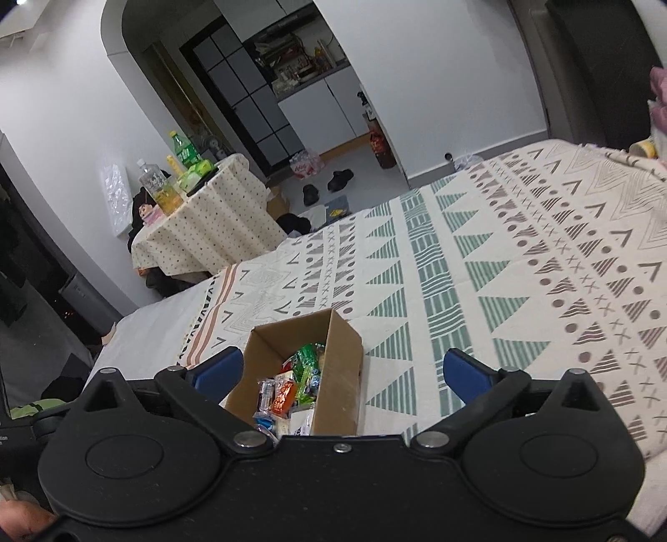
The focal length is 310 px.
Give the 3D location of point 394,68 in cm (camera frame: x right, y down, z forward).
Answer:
(26.0, -101.5, 128.0)

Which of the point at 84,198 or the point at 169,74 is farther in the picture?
the point at 169,74

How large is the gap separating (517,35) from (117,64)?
229.3 cm

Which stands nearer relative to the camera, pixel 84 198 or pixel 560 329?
pixel 560 329

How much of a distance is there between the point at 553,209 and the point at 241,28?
9.788ft

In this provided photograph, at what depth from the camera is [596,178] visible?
428 millimetres

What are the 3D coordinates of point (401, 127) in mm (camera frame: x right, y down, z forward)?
(310, -771, 1493)

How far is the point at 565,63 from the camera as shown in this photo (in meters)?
0.48

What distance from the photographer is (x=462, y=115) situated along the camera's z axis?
55.44 inches

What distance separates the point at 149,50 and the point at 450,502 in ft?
13.09

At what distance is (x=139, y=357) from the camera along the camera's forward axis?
2.816ft

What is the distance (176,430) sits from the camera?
0.05m

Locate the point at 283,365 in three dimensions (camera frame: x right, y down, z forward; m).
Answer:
(-0.099, 0.155, 0.504)

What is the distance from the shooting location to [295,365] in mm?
428

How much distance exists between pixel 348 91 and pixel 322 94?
22.9 centimetres

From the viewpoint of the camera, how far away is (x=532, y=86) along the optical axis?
1.22 meters

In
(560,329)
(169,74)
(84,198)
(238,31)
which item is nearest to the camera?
(560,329)

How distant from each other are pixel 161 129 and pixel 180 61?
1890mm

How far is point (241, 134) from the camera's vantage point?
10.388 feet

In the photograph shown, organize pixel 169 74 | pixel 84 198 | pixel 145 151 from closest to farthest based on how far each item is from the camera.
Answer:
pixel 84 198, pixel 145 151, pixel 169 74

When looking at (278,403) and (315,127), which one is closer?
(278,403)

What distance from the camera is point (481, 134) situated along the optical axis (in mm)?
1464

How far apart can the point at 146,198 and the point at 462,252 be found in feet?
4.59
